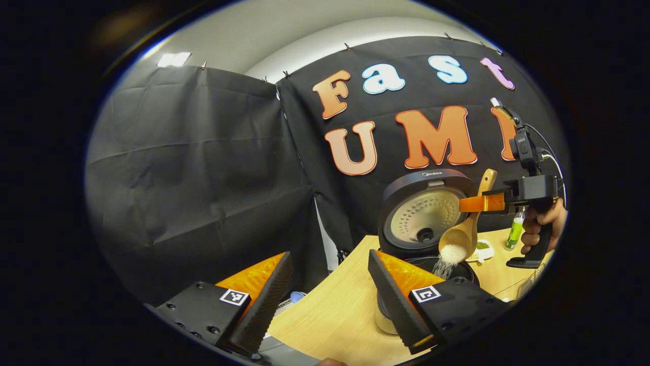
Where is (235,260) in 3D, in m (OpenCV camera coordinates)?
(-0.388, 0.375, 0.557)

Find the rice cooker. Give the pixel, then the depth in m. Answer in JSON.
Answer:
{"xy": [406, 254], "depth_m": 0.344}

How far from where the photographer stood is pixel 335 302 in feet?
1.213

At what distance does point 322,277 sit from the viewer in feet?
3.844

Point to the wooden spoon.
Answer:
[459, 238]

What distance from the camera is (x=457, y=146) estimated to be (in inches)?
20.26

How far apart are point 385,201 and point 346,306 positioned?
0.383m

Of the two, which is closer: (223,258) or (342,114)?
(223,258)

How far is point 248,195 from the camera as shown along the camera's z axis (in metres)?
0.709

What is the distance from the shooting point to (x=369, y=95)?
2.362ft

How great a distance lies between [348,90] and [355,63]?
0.233 meters

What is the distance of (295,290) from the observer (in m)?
0.908

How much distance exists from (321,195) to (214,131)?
811mm

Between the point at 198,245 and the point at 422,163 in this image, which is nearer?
the point at 198,245

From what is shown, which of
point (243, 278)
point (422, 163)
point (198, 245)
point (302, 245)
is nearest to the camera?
point (243, 278)

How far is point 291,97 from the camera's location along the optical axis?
104.4 centimetres

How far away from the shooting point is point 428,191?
0.251 meters

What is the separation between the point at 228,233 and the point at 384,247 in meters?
0.591

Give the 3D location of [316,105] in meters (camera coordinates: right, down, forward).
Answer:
(-0.057, -0.580, 0.945)
